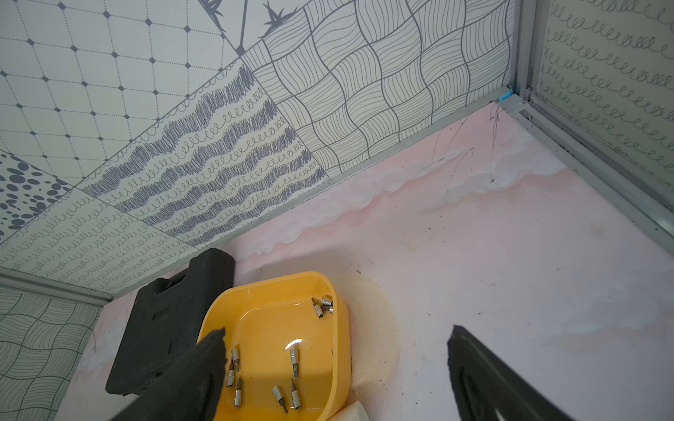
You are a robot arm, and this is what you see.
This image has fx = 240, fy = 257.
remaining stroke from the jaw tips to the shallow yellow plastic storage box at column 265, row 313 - 0.223 m
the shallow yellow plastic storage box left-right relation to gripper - left
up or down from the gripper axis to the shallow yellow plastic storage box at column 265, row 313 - down
